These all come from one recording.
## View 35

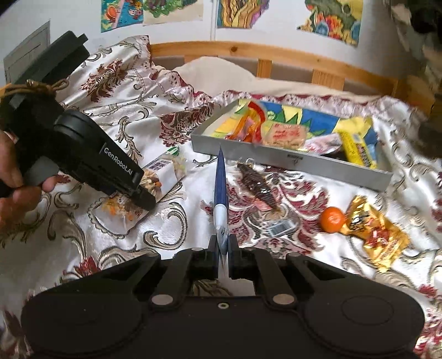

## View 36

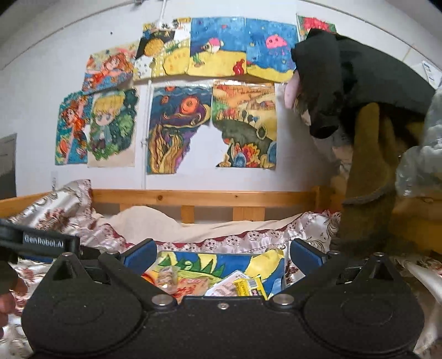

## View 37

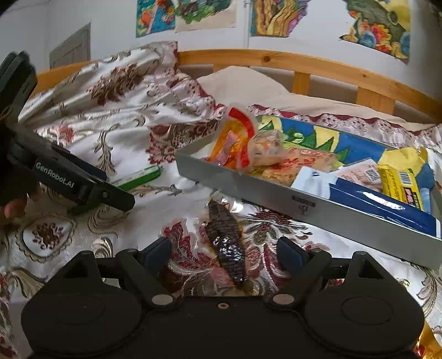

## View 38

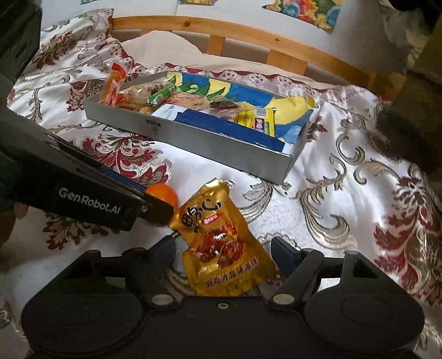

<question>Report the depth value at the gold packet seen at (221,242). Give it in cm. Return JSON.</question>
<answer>{"estimate_cm": 15.0}</answer>
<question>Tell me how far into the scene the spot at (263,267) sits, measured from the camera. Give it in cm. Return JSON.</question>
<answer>{"estimate_cm": 13.1}</answer>
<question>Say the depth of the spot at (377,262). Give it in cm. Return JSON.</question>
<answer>{"estimate_cm": 15.8}</answer>
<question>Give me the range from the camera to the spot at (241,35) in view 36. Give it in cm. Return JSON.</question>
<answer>{"estimate_cm": 71.4}</answer>
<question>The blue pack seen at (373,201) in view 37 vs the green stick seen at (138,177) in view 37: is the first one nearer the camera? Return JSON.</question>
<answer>{"estimate": true}</answer>
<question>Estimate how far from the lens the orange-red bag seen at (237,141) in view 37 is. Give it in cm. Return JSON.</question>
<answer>{"estimate_cm": 20.5}</answer>
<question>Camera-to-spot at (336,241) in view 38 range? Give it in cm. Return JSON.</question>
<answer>{"estimate_cm": 16.8}</answer>
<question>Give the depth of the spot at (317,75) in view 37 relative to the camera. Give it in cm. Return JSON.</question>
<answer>{"estimate_cm": 44.7}</answer>
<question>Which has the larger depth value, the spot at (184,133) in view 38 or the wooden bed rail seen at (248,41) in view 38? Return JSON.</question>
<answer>{"estimate": "wooden bed rail seen at (248,41) in view 38"}</answer>
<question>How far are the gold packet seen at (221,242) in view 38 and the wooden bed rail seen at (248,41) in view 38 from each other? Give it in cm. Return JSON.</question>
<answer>{"estimate_cm": 57.0}</answer>
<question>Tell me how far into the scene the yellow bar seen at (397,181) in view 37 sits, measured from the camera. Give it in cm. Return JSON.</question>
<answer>{"estimate_cm": 16.0}</answer>
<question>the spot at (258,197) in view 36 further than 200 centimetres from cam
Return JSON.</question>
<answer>{"estimate": false}</answer>
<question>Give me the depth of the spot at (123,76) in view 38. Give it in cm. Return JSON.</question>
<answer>{"estimate_cm": 22.7}</answer>
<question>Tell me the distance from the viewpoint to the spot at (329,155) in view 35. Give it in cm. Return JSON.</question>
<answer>{"estimate_cm": 29.9}</answer>
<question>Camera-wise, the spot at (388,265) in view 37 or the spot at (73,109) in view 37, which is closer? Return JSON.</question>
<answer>{"estimate": "spot at (388,265) in view 37"}</answer>
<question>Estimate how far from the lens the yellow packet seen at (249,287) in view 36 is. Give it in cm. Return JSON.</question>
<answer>{"estimate_cm": 35.2}</answer>
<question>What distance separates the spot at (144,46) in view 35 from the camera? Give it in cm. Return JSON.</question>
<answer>{"estimate_cm": 52.9}</answer>
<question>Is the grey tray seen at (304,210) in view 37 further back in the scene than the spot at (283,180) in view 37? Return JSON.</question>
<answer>{"estimate": false}</answer>
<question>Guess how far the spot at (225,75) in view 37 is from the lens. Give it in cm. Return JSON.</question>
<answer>{"estimate_cm": 50.2}</answer>
